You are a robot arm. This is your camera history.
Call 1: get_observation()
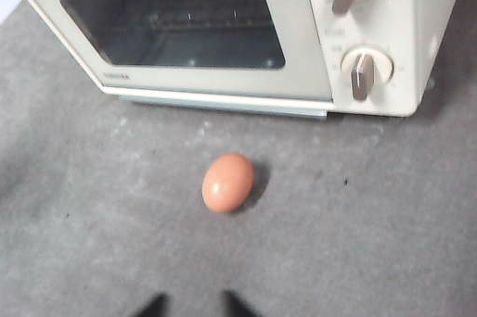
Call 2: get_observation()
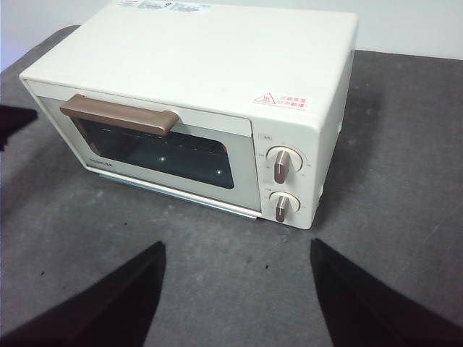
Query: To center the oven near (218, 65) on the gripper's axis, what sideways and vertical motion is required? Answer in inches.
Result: 0.8in to the left and 2.1in up
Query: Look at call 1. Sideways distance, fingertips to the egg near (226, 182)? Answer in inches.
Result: 1.1in to the right
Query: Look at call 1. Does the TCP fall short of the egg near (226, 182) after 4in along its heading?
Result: yes
